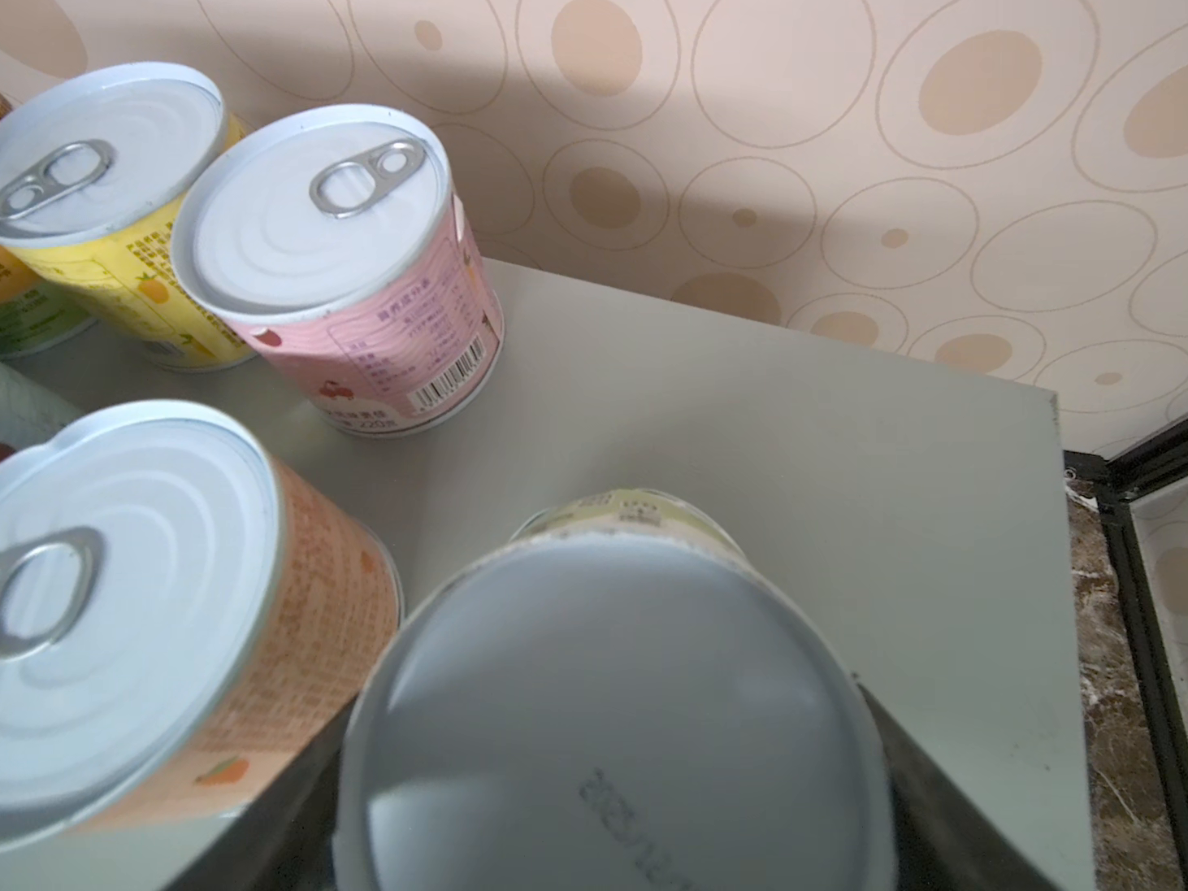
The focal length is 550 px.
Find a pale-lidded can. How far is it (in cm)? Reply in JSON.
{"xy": [76, 180], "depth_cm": 15.9}
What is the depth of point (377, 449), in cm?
18.0
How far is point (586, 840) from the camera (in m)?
0.065
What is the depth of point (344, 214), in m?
0.145
